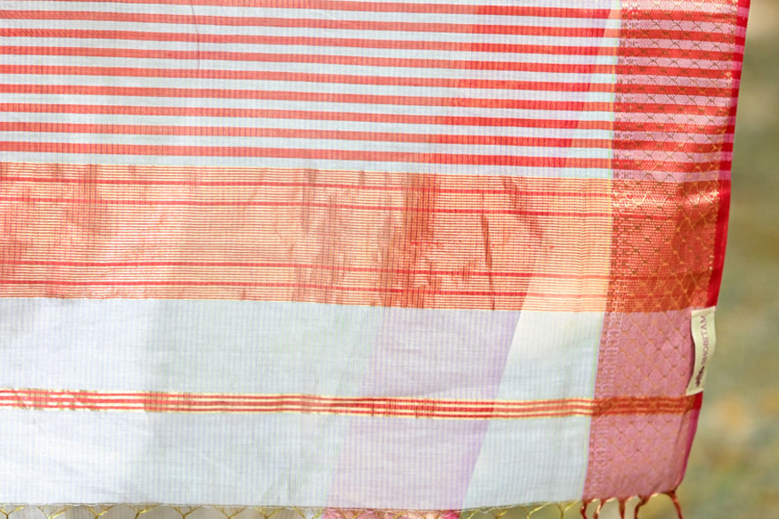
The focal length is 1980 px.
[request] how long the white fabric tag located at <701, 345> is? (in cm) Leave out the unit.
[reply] 4.7
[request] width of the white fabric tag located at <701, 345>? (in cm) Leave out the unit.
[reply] 1.1
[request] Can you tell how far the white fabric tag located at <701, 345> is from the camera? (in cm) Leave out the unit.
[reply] 105.0
